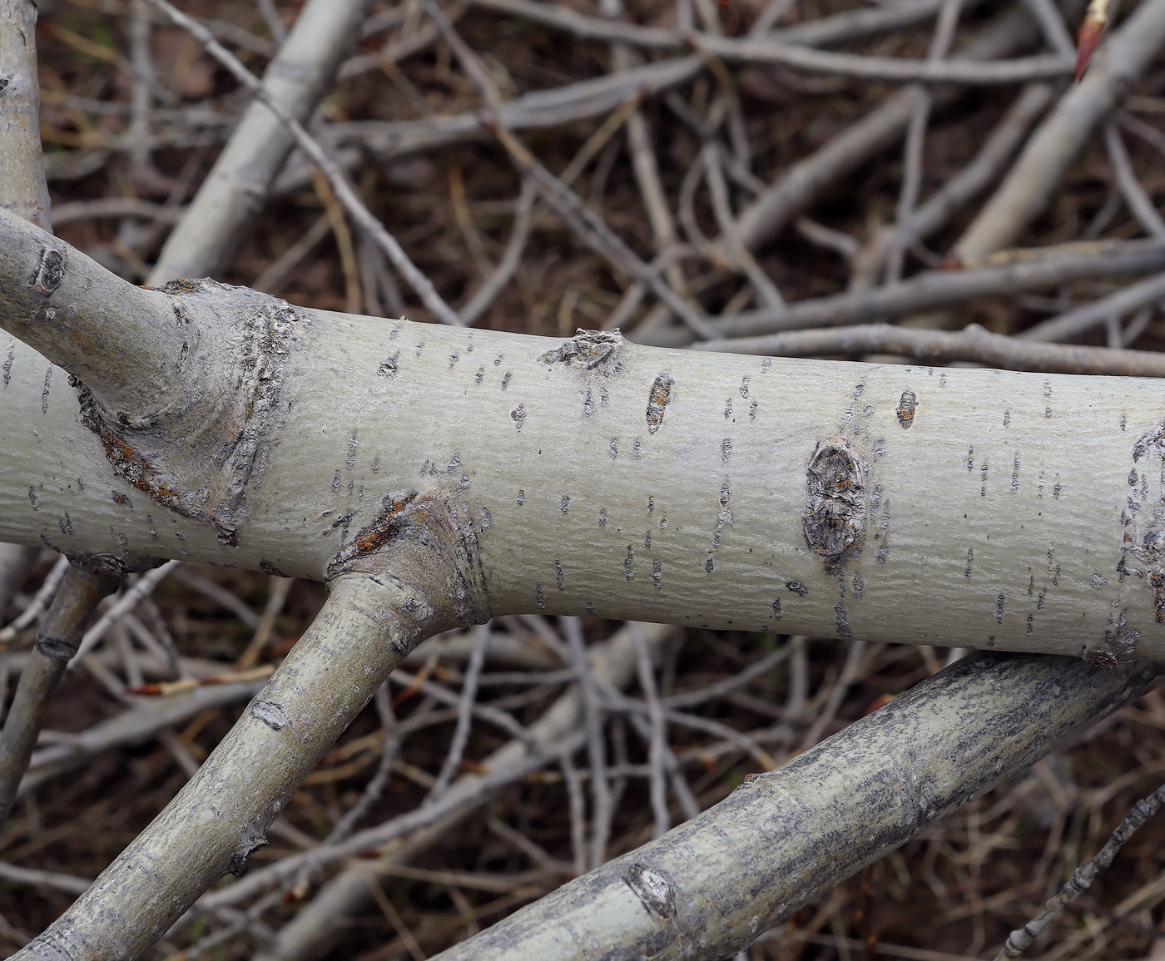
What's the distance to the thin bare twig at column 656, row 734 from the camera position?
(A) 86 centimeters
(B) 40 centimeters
(B) 40 centimeters
